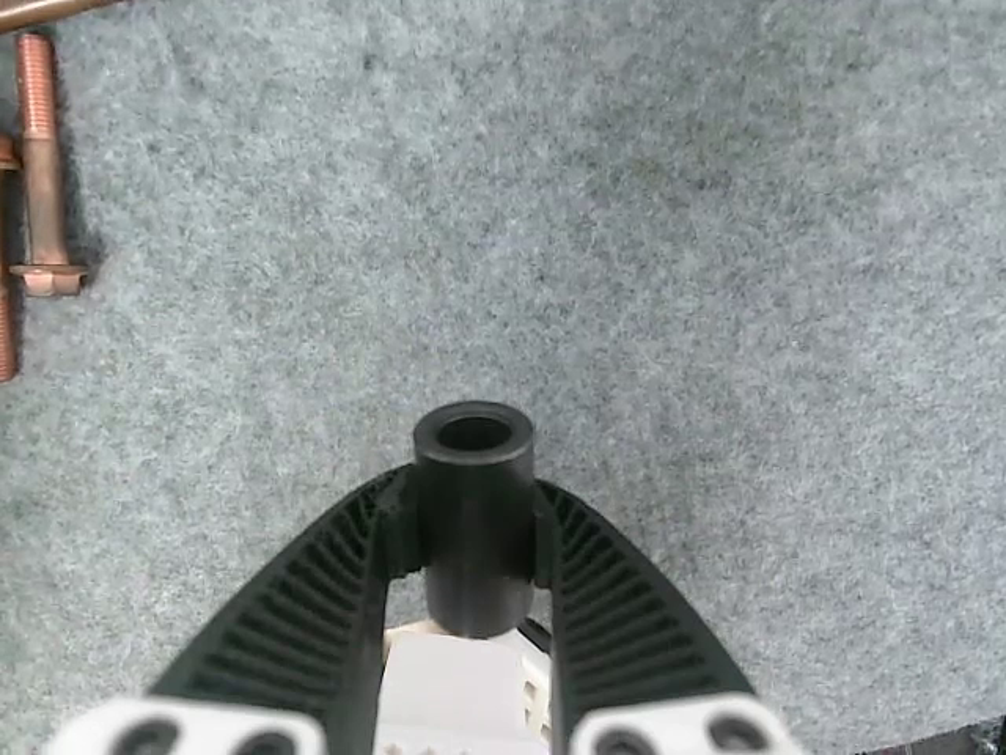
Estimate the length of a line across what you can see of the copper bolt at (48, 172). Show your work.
True size ≈ 7.4 cm
Endpoints: (48, 43), (48, 294)
Size in pixels = 294 − 43 = 251 px
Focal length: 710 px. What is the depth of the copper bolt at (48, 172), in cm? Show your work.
Depth = focal length × true size ÷ size in pixels = 710 × 7.4 ÷ 251 = 20.9 cm
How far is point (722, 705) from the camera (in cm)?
7.6
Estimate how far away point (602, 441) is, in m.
0.239
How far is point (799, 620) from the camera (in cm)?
25.3
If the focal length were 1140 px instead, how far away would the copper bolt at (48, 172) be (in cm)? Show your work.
Depth = focal length × true size ÷ size in pixels = 1140 × 7.4 ÷ 251 = 33.6 cm
